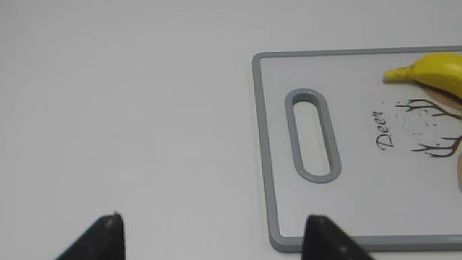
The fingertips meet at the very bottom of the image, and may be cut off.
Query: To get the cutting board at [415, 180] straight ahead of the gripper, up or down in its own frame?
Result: Down
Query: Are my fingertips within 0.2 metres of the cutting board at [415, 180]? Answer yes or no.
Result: No
